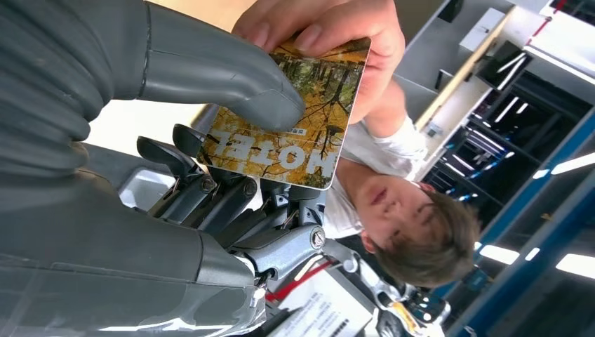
Check if pixel (471, 78) is closer to camera than pixel (486, 143).
(A) No (B) Yes
-> B
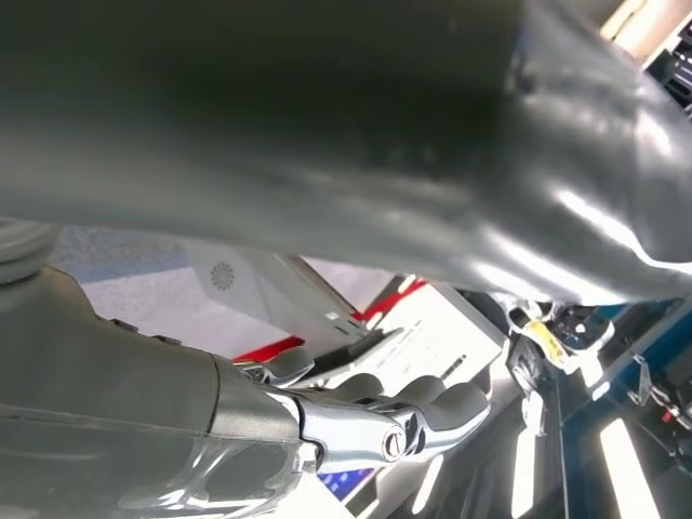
Check if pixel (682, 416) is closer to camera than pixel (647, 50).
(A) Yes (B) No
-> A
